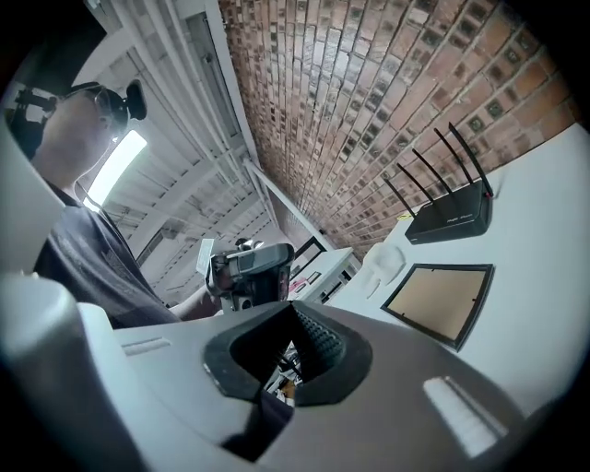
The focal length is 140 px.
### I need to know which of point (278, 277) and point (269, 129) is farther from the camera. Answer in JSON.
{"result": "point (269, 129)"}

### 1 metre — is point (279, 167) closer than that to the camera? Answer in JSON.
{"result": false}

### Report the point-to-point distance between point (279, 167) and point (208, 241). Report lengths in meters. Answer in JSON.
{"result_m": 1.6}

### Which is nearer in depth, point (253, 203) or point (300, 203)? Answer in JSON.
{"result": "point (300, 203)"}

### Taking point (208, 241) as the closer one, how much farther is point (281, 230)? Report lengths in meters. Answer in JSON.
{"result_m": 4.3}

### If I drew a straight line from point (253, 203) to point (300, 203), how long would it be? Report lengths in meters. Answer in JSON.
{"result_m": 2.2}

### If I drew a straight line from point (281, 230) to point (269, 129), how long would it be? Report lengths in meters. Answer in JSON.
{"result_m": 3.5}

